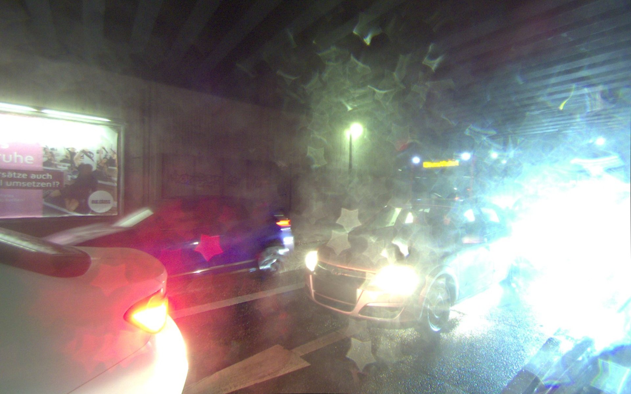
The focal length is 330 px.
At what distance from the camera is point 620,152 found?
59504mm

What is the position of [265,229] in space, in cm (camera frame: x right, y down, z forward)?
(-83, 64, 590)

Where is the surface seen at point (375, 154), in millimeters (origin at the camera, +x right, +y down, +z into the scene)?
(3539, -2089, 18066)

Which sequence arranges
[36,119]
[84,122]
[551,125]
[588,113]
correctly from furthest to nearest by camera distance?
[551,125], [588,113], [84,122], [36,119]

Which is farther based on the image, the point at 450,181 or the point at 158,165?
the point at 450,181

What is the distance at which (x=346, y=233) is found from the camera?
4.67 metres

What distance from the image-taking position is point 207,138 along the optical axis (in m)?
11.6

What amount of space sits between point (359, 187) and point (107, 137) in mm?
11536

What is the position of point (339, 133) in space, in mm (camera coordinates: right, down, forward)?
(1389, -2843, 16089)

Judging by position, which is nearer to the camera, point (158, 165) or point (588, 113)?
point (158, 165)

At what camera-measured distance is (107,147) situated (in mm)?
9418

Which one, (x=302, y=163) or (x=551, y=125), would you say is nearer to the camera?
(x=302, y=163)

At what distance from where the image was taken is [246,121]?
12614 mm

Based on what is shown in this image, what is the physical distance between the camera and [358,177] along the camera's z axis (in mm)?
17083

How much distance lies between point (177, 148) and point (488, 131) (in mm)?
18866

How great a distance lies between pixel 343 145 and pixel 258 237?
36.9 ft

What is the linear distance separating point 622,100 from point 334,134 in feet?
38.6

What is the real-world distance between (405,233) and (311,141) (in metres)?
9.93

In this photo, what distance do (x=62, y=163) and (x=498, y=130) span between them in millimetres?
21681

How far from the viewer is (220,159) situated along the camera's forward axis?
1188cm

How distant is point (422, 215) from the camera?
5058mm

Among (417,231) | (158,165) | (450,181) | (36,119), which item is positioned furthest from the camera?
(450,181)

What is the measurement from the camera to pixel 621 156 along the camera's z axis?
5539 centimetres
